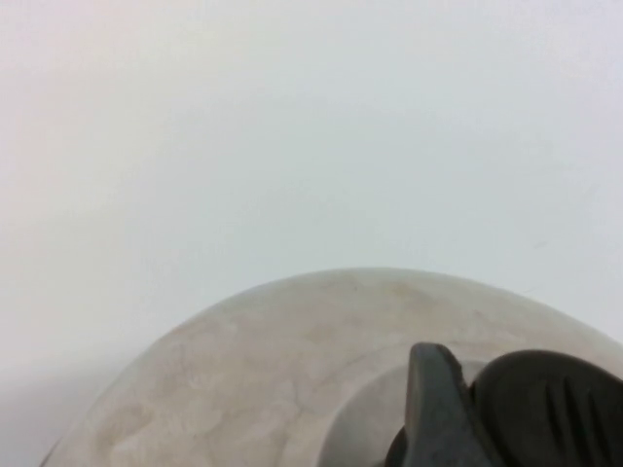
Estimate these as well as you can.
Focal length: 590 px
What is the Euclidean distance between the surface at <246, 102> and the surface at <413, 442> (millimetres)? A rough figure will do. Don't use digits.

two hundred thirty-seven millimetres

Give the depth of the surface at <246, 102> relative to the camera. I need it in millimetres. A rough figure will do. Don't use digits.

two hundred ninety-one millimetres

How far off is the surface at <611, 431> from whoever took this picture (millimetres)? A rough figure will do. Don't use digits.

one hundred twelve millimetres

Estimate how far from the lens the surface at <456, 386> is. I need it in millimetres. A rough figure will do. Don't use digits.

ninety-two millimetres

Determine whether the surface at <292, 99> or the surface at <413, 442> is closer to the camera.

the surface at <413, 442>

Find the distance between the surface at <253, 34> and the camera. I need it in millimetres. A rough figure will do. Don't use digits.

two hundred eighty-six millimetres

Could you estimate how far the surface at <271, 68> is from the camera (millimetres)? A rough figure will do. Don't use digits.

two hundred ninety-three millimetres

